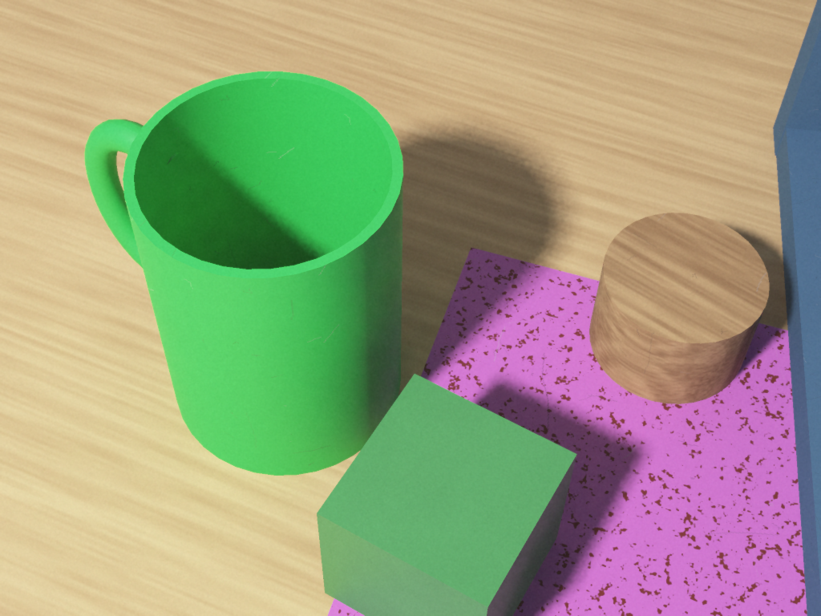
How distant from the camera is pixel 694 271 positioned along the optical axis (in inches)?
16.48

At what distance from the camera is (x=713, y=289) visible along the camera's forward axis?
414mm

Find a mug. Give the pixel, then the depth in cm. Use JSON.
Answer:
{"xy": [264, 205], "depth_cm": 41.7}

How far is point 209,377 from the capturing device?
374 millimetres

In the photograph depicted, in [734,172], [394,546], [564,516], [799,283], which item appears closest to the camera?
[394,546]

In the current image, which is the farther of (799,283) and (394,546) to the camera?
(799,283)

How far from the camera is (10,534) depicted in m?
0.399

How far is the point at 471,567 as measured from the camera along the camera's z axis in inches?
13.25

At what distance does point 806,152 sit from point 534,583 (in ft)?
0.669

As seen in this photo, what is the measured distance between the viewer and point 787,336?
44.8 centimetres

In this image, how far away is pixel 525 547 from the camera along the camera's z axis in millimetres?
345

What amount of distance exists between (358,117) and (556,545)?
0.485 ft

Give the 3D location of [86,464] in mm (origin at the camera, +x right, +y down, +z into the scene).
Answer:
(-107, 52, 414)

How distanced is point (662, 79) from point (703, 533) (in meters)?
0.208

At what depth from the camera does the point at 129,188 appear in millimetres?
345

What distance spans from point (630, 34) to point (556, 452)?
0.249 meters

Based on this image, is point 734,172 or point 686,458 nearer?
point 686,458

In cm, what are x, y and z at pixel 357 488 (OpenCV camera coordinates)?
(-1.5, 5.0, 35.0)

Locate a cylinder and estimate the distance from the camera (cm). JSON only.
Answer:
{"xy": [677, 307], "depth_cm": 41.0}
